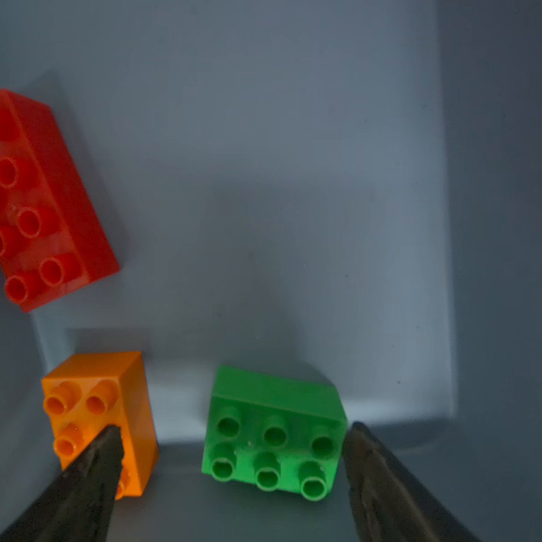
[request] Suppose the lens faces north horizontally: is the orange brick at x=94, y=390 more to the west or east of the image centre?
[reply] west
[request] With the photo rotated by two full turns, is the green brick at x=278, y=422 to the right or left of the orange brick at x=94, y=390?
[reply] right
